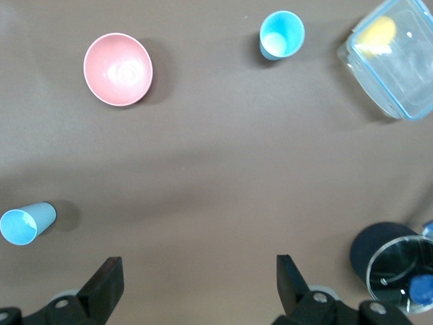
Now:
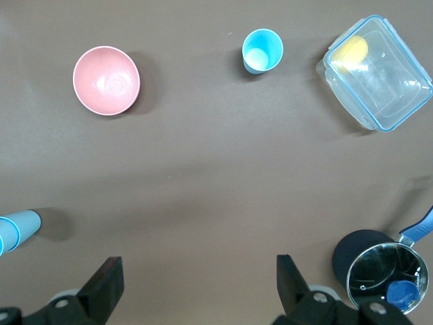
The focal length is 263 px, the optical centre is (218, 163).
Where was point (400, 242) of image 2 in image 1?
[423, 235]
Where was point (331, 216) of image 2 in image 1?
[351, 208]
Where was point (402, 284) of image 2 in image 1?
[426, 278]
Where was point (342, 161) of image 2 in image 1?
[363, 151]
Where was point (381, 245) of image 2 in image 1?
[403, 238]
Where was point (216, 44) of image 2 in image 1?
[232, 28]
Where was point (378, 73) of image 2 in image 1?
[406, 56]
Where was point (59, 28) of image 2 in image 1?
[67, 15]
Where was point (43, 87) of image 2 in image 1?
[54, 77]
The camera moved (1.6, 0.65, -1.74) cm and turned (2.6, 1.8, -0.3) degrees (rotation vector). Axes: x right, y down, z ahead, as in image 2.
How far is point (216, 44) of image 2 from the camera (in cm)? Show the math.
Match in image 1: (232, 28)
Lens distortion: small
With the camera's turn undone = (232, 28) rotated by (-2.6, -1.8, 0.3) degrees = (224, 43)
Parallax in x = 224 - 216 = 8 px, too small to triangulate
Estimated depth ~ 56.0 cm
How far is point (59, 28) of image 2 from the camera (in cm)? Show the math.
Match in image 1: (67, 15)
Lens distortion: small
With the camera's turn undone = (67, 15) rotated by (-2.6, -1.8, 0.3) degrees = (60, 27)
Parallax in x = 60 - 59 = 1 px, too small to triangulate
Estimated depth ~ 55.5 cm
